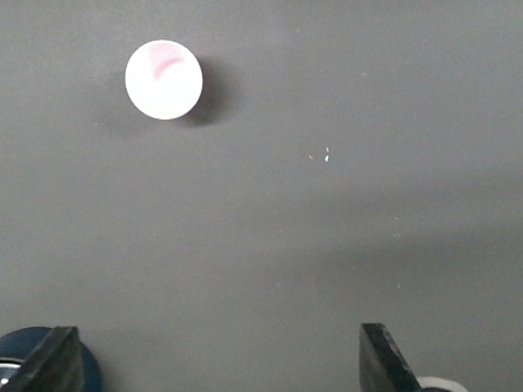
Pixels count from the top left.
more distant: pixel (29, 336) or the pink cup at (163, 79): Pixel (29, 336).
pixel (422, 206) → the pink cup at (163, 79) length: 34 cm.
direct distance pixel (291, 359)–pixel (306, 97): 33 cm.
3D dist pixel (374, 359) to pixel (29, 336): 58 cm.
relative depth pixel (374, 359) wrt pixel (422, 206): -45 cm.
